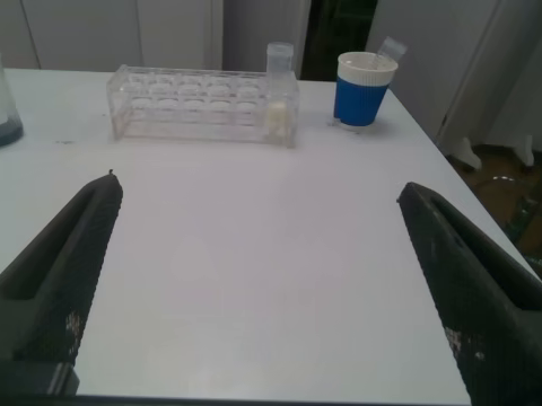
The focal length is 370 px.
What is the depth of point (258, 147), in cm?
47.6
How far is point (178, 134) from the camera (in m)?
0.483
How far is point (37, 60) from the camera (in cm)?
137.4
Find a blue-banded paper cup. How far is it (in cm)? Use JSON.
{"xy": [366, 69], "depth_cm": 46.2}
